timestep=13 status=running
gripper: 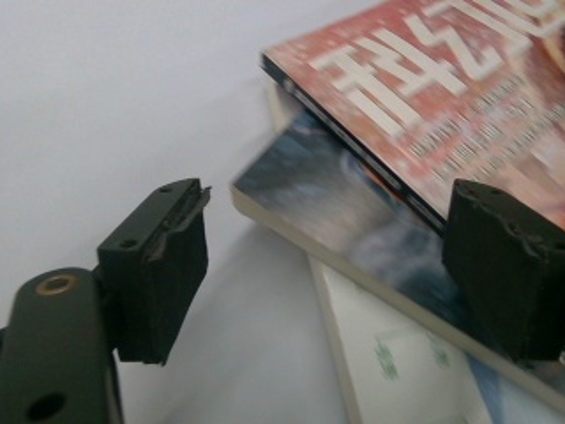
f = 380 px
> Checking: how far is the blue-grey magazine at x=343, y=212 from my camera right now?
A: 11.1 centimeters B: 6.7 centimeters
A: 11.1 centimeters
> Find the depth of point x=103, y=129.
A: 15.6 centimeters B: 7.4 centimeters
A: 15.6 centimeters
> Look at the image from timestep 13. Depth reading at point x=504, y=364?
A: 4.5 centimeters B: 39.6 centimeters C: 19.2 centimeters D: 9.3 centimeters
D: 9.3 centimeters
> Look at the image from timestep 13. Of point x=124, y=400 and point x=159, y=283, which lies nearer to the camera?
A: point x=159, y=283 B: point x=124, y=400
A: point x=159, y=283
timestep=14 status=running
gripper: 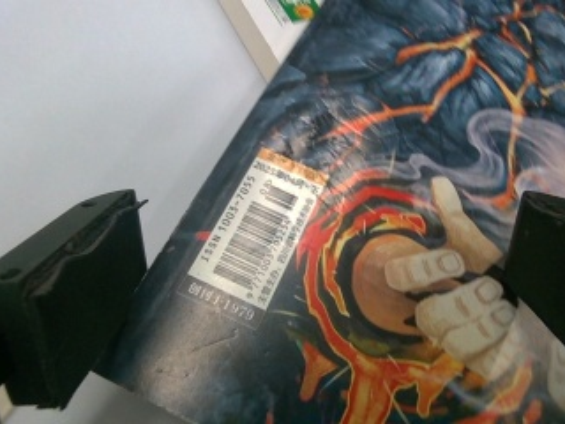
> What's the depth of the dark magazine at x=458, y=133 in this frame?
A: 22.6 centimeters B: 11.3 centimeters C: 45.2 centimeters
B: 11.3 centimeters
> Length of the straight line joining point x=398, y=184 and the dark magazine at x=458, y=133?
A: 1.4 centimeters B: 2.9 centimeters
B: 2.9 centimeters
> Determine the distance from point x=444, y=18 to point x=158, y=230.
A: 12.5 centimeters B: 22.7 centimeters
A: 12.5 centimeters
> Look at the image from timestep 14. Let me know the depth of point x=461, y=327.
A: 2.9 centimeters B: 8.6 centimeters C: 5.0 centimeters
B: 8.6 centimeters
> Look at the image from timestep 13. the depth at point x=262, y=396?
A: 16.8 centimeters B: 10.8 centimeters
B: 10.8 centimeters
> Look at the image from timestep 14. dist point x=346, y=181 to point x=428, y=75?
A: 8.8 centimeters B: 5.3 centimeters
B: 5.3 centimeters
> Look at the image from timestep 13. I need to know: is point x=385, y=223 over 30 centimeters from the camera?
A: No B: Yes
A: No
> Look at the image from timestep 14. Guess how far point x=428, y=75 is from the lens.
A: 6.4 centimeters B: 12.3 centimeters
B: 12.3 centimeters
